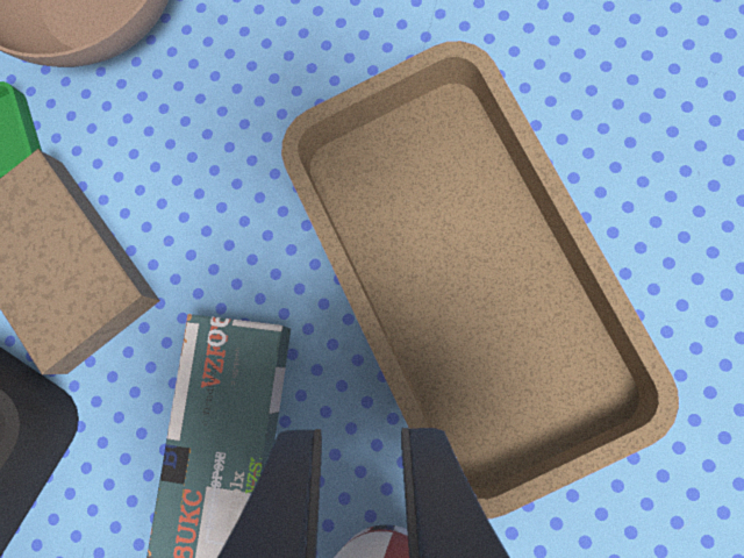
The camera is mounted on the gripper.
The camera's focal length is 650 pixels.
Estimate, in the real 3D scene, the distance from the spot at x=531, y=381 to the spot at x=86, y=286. 187 millimeters
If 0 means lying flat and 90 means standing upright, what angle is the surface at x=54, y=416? 90 deg
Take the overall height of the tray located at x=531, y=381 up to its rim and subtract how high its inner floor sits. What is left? 24 millimeters
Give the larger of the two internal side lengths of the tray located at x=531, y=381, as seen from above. 158 millimeters
